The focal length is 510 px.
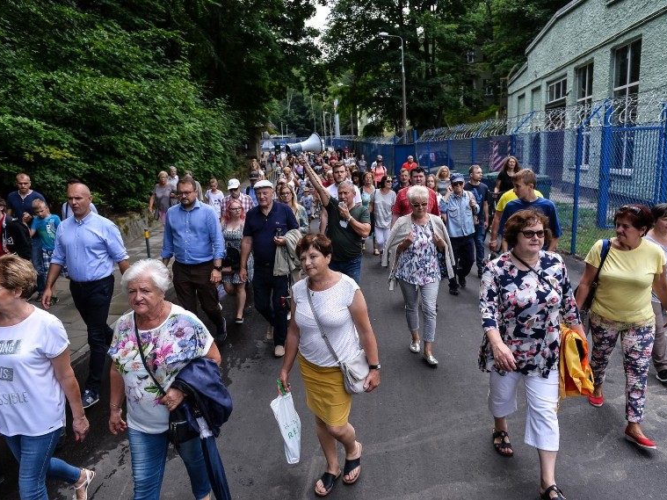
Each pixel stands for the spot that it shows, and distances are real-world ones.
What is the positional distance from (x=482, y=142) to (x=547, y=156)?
3.47 m

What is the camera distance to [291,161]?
28893 mm

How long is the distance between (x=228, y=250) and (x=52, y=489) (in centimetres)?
361

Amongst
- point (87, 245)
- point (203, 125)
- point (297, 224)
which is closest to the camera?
point (87, 245)

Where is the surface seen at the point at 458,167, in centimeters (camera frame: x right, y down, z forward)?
(449, -297, 1818)

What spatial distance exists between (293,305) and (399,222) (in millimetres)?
2379

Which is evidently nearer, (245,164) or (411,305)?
(411,305)

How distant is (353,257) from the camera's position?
5535 mm

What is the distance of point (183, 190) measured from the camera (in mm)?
5259

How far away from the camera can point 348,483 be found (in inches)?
133

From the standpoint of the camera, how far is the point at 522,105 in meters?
24.4

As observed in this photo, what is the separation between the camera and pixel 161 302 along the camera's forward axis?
8.97 feet

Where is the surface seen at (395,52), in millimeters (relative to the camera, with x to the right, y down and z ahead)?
(4167, -13396, 34215)

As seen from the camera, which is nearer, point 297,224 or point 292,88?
point 297,224

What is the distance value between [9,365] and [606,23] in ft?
54.0

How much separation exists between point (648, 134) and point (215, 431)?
30.0ft

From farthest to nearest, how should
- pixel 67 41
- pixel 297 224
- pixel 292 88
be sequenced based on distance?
pixel 292 88 > pixel 67 41 > pixel 297 224

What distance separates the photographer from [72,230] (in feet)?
15.0

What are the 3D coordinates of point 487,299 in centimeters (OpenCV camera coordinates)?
(97, 31, 319)

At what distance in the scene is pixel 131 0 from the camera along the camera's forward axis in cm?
1379

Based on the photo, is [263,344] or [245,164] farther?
[245,164]

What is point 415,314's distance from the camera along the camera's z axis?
17.6 ft

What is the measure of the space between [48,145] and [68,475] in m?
7.87
